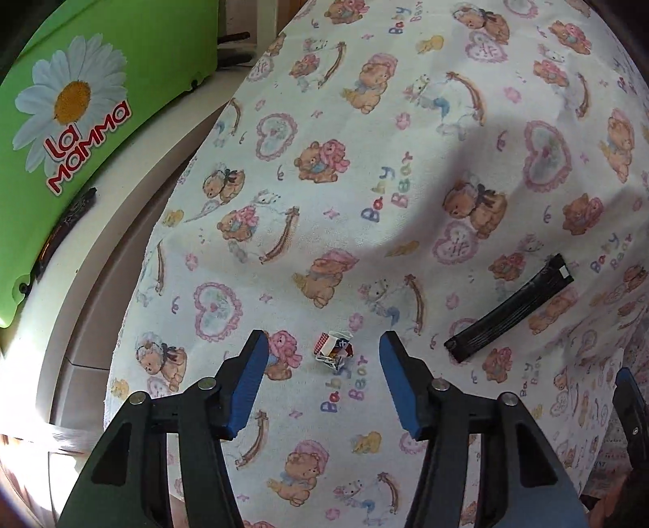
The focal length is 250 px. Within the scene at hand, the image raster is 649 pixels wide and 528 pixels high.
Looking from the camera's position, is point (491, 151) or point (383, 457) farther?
point (383, 457)

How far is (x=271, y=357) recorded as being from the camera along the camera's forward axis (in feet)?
0.456

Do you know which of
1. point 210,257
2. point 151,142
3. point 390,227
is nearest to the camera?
point 390,227

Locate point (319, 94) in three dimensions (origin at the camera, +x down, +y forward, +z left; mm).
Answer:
(-115, 133, 2)

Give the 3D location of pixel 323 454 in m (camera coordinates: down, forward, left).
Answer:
(0.109, 0.119, 0.000)

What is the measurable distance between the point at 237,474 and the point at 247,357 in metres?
0.092

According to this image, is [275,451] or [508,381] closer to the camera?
[275,451]

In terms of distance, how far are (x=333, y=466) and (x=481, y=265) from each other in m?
0.151

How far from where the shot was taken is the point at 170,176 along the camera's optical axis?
0.623ft

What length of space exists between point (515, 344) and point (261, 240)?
0.200m

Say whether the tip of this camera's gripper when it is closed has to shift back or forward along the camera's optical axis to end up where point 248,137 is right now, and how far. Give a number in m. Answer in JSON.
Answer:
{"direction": "forward", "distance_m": 0.024}

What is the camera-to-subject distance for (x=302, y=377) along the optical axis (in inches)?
5.40

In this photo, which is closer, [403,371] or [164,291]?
[403,371]

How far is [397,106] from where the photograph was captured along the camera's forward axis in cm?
11.0

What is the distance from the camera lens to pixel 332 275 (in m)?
0.143

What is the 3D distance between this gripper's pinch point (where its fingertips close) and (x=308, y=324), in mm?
19

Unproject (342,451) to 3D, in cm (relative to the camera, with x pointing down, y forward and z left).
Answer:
(10.8, 12.1, -1.2)

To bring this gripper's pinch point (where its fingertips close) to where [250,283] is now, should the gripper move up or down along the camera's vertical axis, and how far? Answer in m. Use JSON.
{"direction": "up", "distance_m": 0.027}

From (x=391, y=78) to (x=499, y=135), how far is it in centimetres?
7.2

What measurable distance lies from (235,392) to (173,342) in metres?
0.087

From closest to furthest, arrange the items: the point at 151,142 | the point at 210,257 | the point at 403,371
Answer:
1. the point at 403,371
2. the point at 210,257
3. the point at 151,142

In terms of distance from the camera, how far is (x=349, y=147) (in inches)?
5.13

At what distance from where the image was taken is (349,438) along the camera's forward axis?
12.5cm

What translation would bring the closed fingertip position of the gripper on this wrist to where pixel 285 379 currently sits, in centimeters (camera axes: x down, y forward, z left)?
(2.9, 0.5, 2.2)

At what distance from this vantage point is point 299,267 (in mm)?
139

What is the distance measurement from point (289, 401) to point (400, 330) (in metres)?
0.081

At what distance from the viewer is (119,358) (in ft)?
0.396
